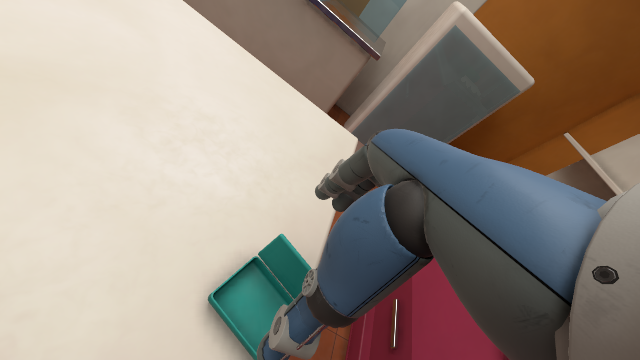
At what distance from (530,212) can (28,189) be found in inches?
21.59

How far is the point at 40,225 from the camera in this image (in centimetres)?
32.8

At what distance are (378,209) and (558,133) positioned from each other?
134.71 inches

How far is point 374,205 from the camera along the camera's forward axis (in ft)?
0.388

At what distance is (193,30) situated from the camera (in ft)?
2.369

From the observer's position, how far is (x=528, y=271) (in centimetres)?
6.3

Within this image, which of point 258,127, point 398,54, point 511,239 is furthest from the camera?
point 398,54

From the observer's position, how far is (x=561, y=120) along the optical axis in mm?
2384

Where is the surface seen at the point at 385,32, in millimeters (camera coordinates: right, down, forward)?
(637, -1434, 2319)

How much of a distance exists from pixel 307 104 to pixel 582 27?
8.540 feet

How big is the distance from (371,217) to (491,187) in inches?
1.99

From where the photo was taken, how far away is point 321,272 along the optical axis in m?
0.141

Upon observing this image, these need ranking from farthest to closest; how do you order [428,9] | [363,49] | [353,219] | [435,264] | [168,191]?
1. [428,9]
2. [363,49]
3. [435,264]
4. [168,191]
5. [353,219]

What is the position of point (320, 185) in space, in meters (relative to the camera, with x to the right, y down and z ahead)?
(0.001, 0.007, 0.299)

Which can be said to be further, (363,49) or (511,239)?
(363,49)

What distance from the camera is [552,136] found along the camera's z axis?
2500mm

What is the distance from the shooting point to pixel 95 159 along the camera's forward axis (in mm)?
405

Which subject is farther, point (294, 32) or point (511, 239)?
point (294, 32)

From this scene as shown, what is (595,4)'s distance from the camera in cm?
182.9

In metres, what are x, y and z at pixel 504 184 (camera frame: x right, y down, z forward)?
(0.063, 0.002, 0.081)

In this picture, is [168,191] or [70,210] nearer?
[70,210]

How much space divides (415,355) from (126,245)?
1196mm

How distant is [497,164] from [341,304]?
101 millimetres
